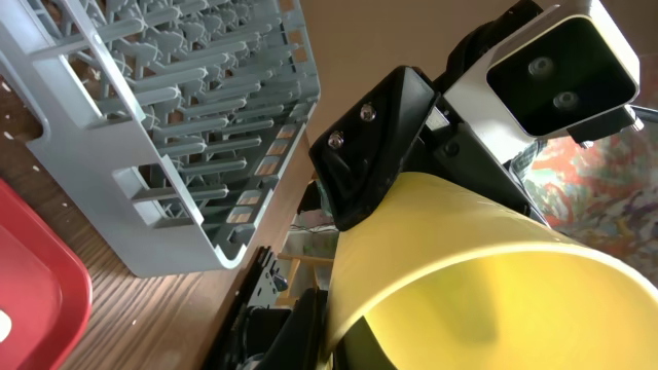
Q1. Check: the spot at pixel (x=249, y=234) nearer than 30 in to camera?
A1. Yes.

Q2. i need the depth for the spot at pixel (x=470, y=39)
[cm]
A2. Around 21.5 cm.

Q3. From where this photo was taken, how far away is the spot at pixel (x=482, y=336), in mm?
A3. Around 123 mm.

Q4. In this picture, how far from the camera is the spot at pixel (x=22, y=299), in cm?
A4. Around 23.1 cm.

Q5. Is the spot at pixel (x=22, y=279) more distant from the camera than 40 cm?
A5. No.

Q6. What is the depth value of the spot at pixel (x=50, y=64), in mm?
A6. Around 213 mm.

